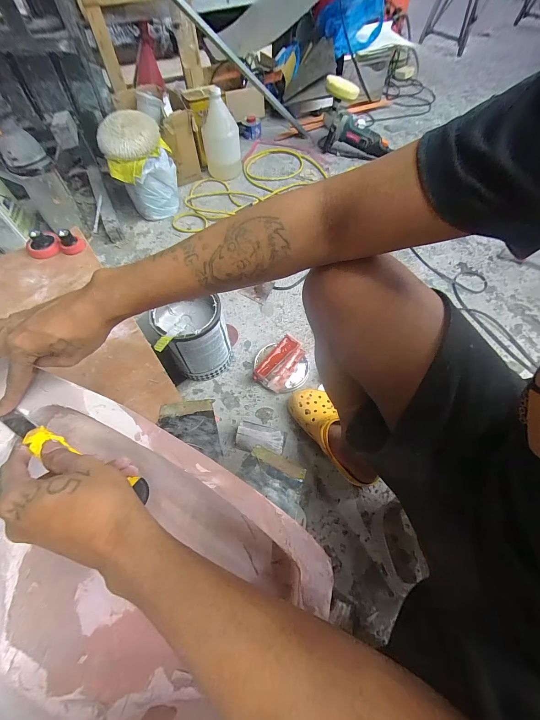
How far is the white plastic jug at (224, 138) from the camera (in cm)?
114.0
